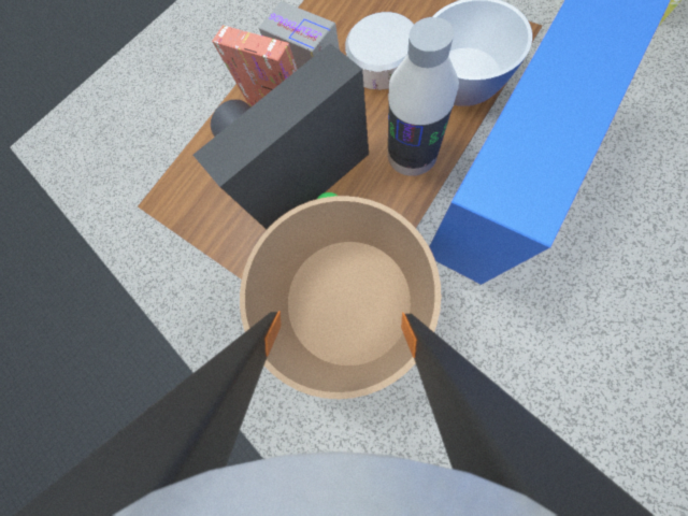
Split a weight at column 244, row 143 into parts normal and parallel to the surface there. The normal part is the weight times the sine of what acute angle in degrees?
90
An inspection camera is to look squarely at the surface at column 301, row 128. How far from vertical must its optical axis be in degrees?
89
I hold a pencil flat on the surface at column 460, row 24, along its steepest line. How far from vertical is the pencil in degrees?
12
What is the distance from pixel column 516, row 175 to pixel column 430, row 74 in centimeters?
10
